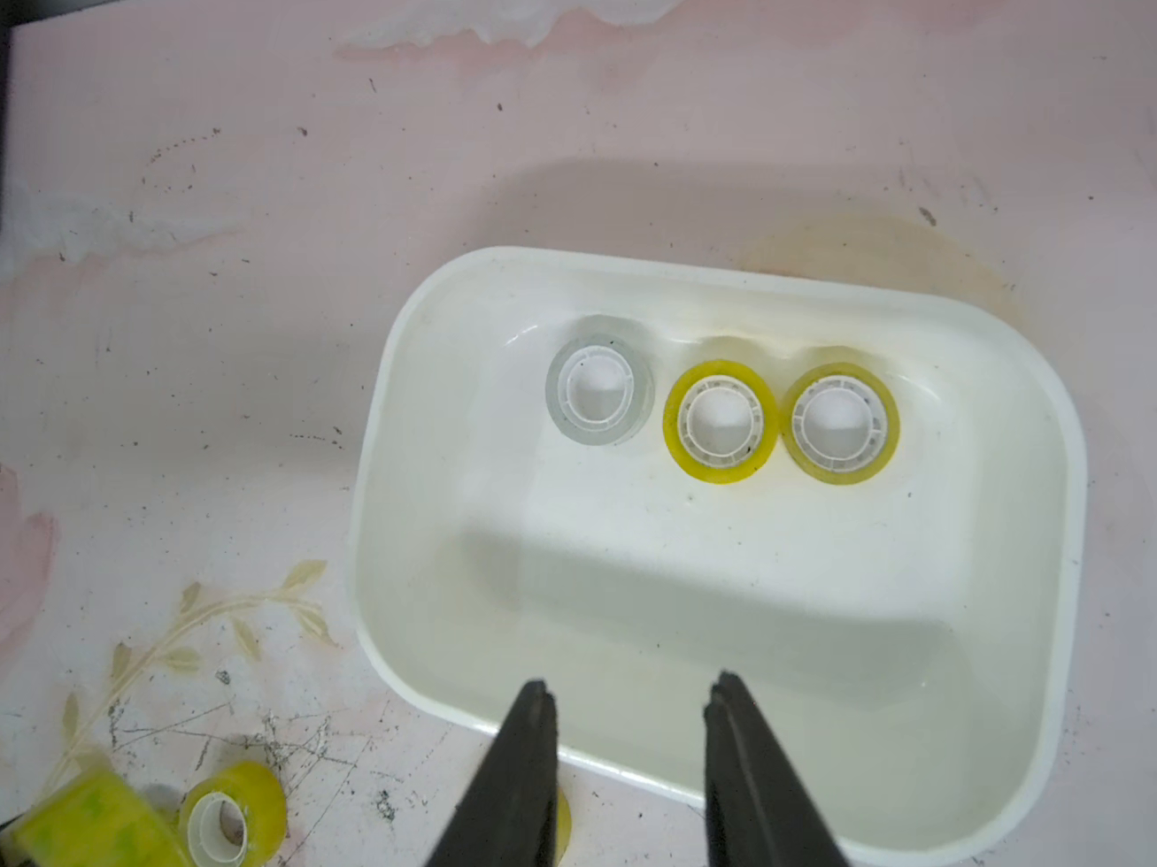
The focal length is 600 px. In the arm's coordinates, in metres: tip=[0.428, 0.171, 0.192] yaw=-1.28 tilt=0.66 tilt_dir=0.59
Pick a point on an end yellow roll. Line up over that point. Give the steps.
End yellow roll: pixel (888, 422)
Going straight down, the gripper lands at: (715, 563)
Error right in the picture ≈ 0.072 m
Error up in the picture ≈ 0.056 m
Picture right, in the arm's axes = (cos(yaw), sin(yaw)) = (cos(-1.28), sin(-1.28)) = (0.287, -0.958)
Picture up, in the arm's axes = (-sin(yaw), cos(yaw)) = (0.958, 0.287)
Move = error right · picture right + error up · picture up = 0.072 · (0.287, -0.958) + 0.056 · (0.958, 0.287) = (0.074, -0.053) m
Target = tip + move = (0.428, 0.171) + (0.074, -0.053) = (0.502, 0.118) m
Distance to move = √(0.074² + (-0.053)²) = 0.091 m
Lined up to begin with (within 0.02 m)? 0.091 ≥ 0.02, so no
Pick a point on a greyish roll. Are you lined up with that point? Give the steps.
Greyish roll: pixel (558, 402)
Going straight down, the gripper lands at: (715, 563)
Error right in the picture ≈ -0.072 m
Error up in the picture ≈ 0.066 m
Picture right, in the arm's axes = (cos(yaw), sin(yaw)) = (cos(-1.28), sin(-1.28)) = (0.287, -0.958)
Picture up, in the arm's axes = (-sin(yaw), cos(yaw)) = (0.958, 0.287)
Move = error right · picture right + error up · picture up = -0.072 · (0.287, -0.958) + 0.066 · (0.958, 0.287) = (0.043, 0.088) m
Target = tip + move = (0.428, 0.171) + (0.043, 0.088) = (0.471, 0.259) m
Distance to move = √(0.043² + 0.088²) = 0.098 m
Lined up (within 0.02 m)? 0.098 ≥ 0.02, so no
